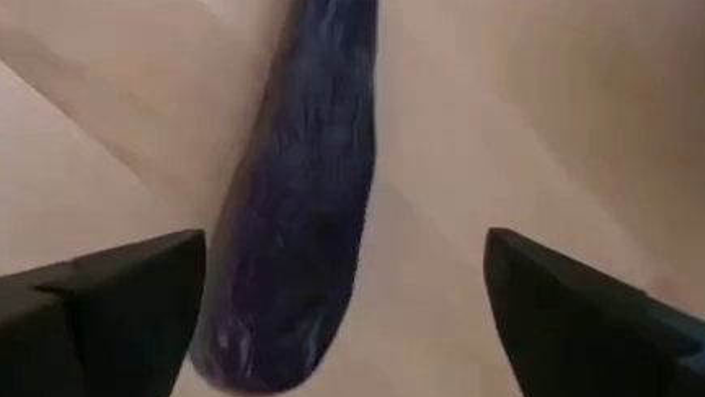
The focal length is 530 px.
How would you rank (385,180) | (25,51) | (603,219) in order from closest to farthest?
(25,51) → (385,180) → (603,219)

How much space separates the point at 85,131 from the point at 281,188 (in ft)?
0.19

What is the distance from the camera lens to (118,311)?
6.7 cm

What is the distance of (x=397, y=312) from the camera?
17.3 cm

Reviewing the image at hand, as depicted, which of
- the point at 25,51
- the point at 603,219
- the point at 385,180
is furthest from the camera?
the point at 603,219

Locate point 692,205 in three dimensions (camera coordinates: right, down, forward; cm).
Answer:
(11.9, 0.2, 19.9)

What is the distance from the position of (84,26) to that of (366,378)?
0.440 feet

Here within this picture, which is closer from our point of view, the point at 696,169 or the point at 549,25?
the point at 549,25

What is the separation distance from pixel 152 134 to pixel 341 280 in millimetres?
65

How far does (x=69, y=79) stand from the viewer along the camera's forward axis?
13.2 centimetres

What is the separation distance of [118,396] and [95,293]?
0.056 feet

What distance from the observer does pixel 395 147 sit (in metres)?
0.16

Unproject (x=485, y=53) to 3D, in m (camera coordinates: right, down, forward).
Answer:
(0.041, -0.045, 0.166)

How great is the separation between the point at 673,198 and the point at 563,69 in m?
0.06

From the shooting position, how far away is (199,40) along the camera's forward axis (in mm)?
140

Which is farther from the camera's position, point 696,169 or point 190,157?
point 696,169

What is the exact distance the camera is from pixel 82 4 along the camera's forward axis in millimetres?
130

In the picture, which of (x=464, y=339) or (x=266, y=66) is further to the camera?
(x=464, y=339)

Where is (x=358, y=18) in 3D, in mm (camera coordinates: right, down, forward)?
(1, -45, 130)

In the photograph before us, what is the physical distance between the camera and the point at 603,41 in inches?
6.97

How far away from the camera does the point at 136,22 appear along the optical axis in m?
0.13

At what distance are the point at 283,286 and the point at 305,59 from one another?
0.06 m

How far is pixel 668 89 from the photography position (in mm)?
188
